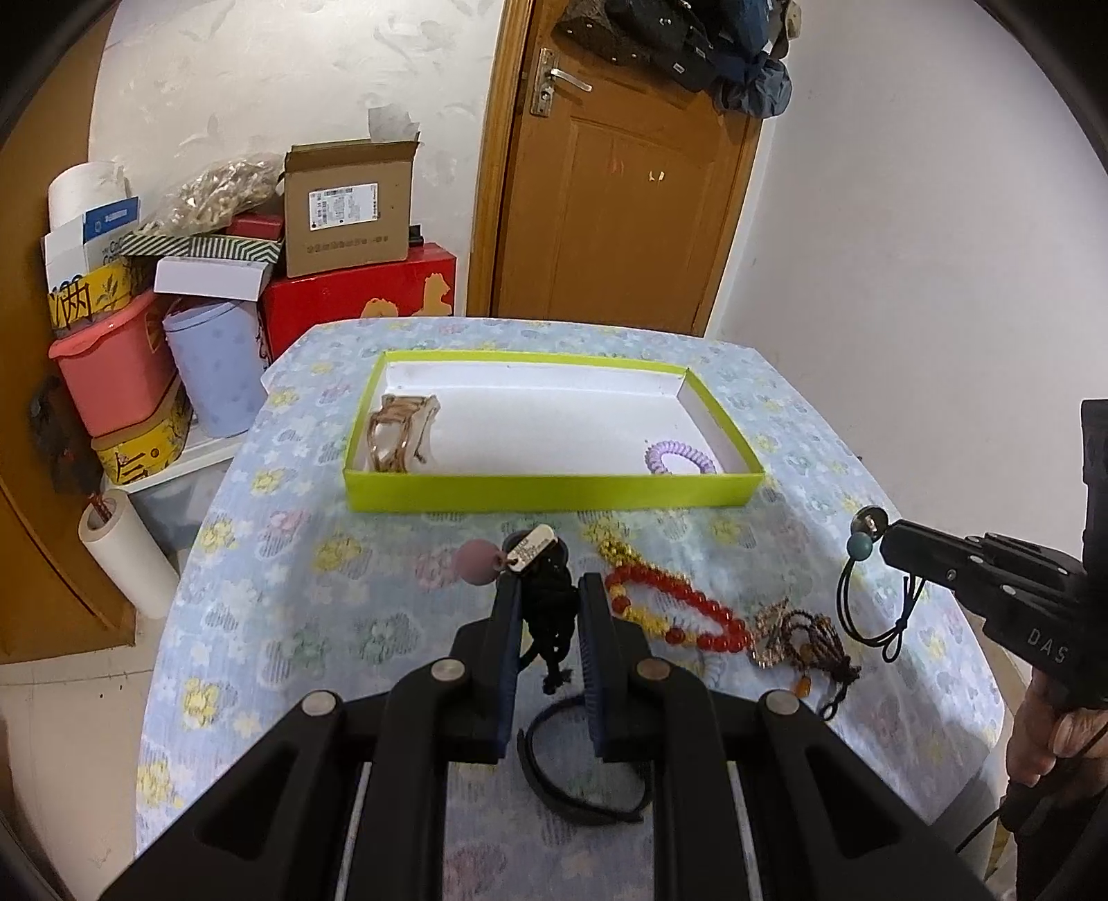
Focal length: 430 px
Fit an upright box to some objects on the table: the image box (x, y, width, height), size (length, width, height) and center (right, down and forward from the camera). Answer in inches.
yellow-green box tray: [343, 350, 422, 163]; [10.6, 2.3, 1.0]; [0.3, 0.5, 10.9] in

